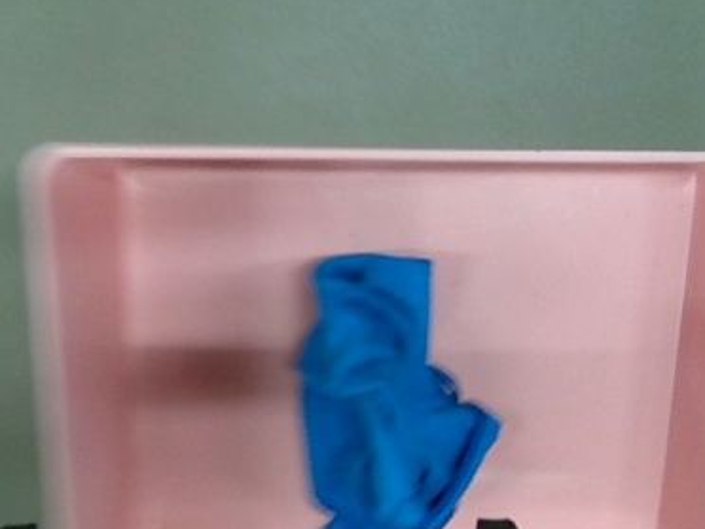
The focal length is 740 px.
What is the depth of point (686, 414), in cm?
38.1
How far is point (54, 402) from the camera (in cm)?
31.0
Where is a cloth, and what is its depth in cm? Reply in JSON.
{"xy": [383, 406], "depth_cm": 33.9}
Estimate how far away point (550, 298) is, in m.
0.386
